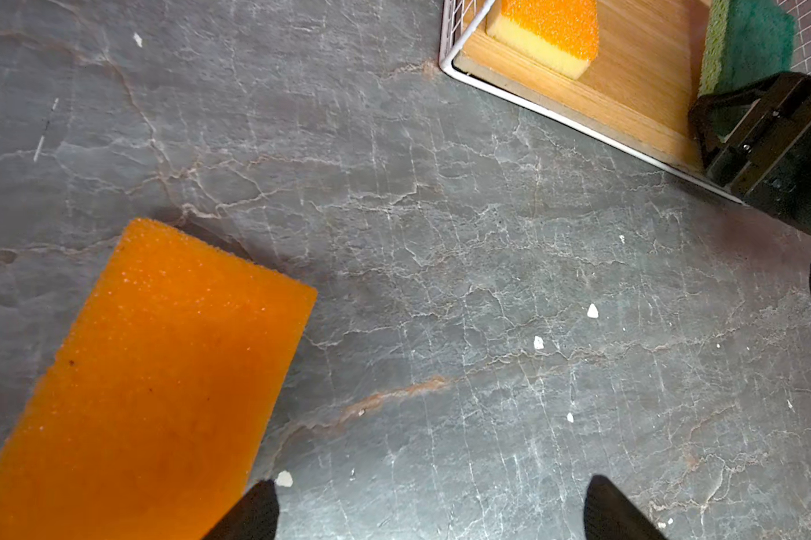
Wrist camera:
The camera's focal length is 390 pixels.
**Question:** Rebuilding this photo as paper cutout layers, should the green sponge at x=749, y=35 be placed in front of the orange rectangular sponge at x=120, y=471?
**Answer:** no

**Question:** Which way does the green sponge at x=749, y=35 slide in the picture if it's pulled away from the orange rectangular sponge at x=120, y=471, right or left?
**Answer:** right

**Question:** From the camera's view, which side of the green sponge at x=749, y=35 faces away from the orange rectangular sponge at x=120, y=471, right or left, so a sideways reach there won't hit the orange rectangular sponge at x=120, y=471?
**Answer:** right

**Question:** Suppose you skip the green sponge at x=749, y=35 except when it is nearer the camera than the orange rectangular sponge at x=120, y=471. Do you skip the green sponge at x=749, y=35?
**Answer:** yes

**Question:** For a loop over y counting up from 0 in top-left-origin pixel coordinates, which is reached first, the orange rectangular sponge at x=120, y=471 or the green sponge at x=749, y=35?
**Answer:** the green sponge

